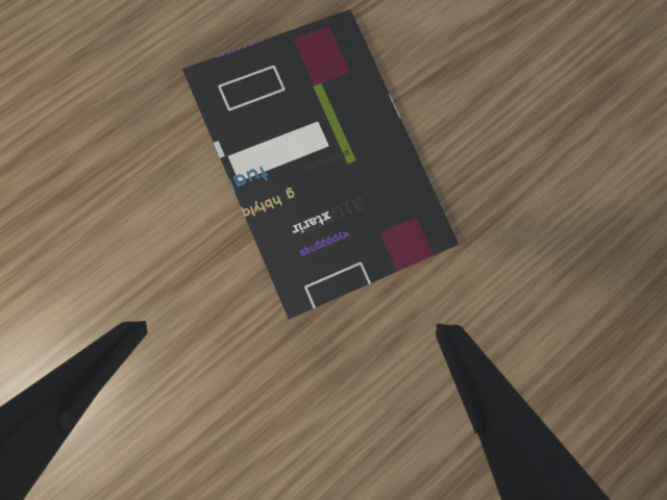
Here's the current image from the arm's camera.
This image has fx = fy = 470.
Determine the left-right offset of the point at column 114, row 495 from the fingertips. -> Left by 13.1 centimetres.
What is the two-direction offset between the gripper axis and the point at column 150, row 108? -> Left by 12.2 centimetres; up by 5.8 centimetres.
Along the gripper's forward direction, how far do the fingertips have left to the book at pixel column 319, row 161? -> 21.1 centimetres.
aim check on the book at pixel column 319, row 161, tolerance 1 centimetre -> No.
